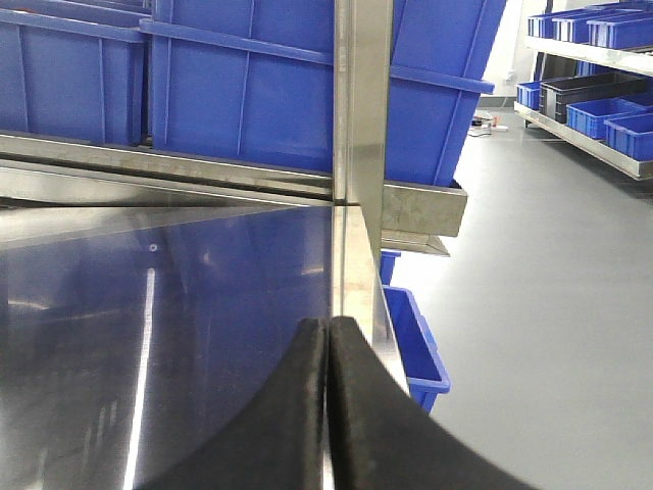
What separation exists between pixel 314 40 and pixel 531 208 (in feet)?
7.677

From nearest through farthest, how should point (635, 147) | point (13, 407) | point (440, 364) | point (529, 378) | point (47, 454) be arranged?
point (47, 454) < point (13, 407) < point (440, 364) < point (529, 378) < point (635, 147)

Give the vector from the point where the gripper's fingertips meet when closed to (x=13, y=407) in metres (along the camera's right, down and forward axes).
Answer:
(-0.189, 0.077, 0.187)

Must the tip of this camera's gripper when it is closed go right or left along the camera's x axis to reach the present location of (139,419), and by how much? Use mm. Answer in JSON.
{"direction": "left", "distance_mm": 112}

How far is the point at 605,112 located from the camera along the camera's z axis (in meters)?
3.585

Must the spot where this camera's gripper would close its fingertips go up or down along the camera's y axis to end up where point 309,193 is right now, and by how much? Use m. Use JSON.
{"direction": "up", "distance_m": 0.081}

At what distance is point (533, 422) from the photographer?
53.16 inches

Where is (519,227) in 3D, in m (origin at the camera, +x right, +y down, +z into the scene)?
(0.951, -0.016, 2.502)

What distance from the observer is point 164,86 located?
687 mm

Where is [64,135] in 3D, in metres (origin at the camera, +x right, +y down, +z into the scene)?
(-0.362, -0.132, 0.704)

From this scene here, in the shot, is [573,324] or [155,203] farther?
[573,324]

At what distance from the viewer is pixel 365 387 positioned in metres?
0.085

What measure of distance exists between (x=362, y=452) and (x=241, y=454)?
1.6 cm

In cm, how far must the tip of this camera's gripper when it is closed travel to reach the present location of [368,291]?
33.4

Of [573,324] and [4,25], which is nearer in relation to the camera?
[4,25]

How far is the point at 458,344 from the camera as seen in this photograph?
5.407 feet

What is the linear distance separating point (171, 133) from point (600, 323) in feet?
5.352

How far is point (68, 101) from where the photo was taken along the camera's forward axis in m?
0.685

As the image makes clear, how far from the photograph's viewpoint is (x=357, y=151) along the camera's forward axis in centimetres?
63.5

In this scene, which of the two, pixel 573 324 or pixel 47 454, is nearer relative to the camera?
pixel 47 454

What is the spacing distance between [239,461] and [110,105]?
71.5cm

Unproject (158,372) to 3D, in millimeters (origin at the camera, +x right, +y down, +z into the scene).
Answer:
(-113, 95, 342)

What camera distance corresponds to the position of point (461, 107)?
0.713 m

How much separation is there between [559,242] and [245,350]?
2.280m

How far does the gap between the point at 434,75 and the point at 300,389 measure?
25.97 inches

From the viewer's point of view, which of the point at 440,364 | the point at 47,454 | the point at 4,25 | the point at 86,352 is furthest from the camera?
the point at 440,364

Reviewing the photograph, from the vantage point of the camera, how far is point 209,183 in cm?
69.8
